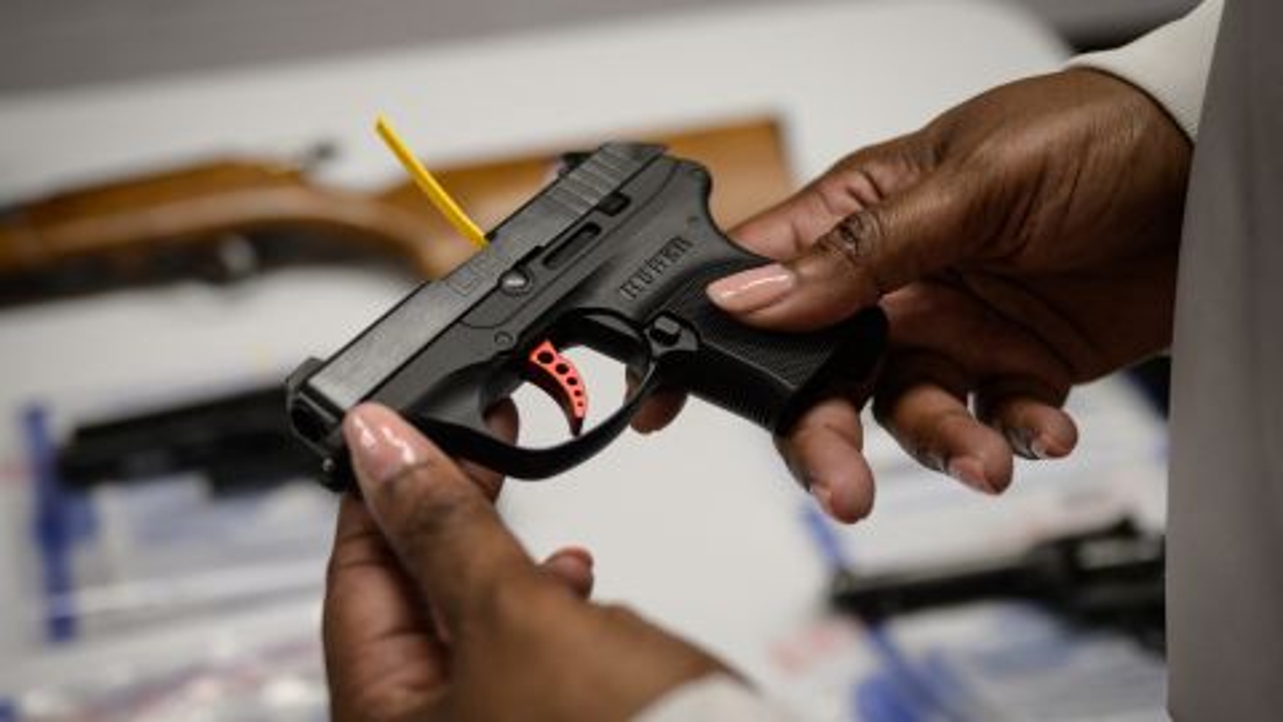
Q1. Depth reading at the pistol seen at (581, 295)?
A1. 49.1 centimetres

Q2. Depth reading at the spot at pixel (904, 514)?
A2. 62.0 centimetres

Q3. Depth reading at the yellow safety rod seen at (431, 185)?
A3. 50.2 centimetres

Q4. Depth reading at the pistol grip seen at (773, 362)?
A4. 48.4 centimetres

Q5. Depth reading at the trigger guard seen at (543, 455)?
A5. 45.4 centimetres

Q6. Depth reading at the spot at pixel (196, 458)?
A6. 64.9 centimetres

Q7. I'm wondering how far the pistol seen at (581, 295) is from the trigger guard seen at (543, 455).
A7. 5.2 centimetres

Q8. I want to know how far the spot at pixel (1073, 89) is from the camera.
A8. 53.3 centimetres

